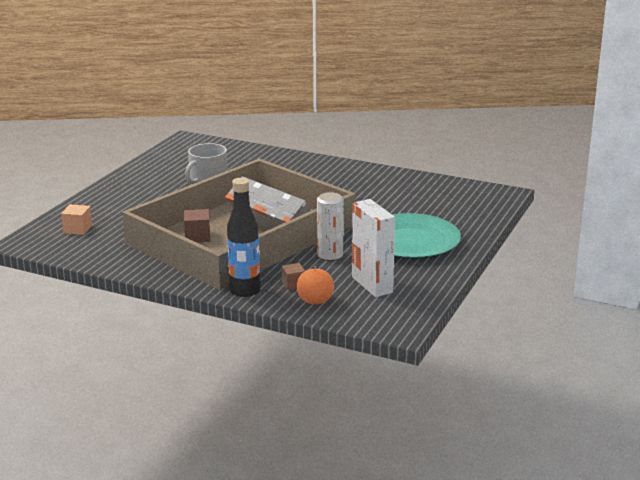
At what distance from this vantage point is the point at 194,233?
2293 millimetres

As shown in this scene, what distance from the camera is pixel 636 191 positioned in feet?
10.116

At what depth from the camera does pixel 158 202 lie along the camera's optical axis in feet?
7.638

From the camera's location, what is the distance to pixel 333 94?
15.688 feet

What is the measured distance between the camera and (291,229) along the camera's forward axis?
222.7cm

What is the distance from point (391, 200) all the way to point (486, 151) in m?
1.971

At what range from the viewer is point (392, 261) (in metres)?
2.076

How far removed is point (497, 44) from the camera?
472.6 centimetres

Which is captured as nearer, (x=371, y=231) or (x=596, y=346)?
(x=371, y=231)

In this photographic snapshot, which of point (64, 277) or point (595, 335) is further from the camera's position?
point (595, 335)

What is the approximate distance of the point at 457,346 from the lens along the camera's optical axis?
306.2cm

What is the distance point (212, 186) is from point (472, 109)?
261.2 cm

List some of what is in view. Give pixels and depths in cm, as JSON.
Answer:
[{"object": "box", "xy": [373, 247], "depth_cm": 205.5}, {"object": "block", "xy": [291, 275], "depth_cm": 210.7}]

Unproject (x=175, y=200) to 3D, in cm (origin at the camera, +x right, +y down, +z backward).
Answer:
(-31.5, -8.6, -236.3)

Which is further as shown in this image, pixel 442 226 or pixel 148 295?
pixel 442 226

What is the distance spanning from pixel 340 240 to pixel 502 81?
2789 mm

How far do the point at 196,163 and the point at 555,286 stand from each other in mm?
1357

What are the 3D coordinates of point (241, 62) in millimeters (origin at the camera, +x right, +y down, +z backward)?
(-340, -768, -4692)
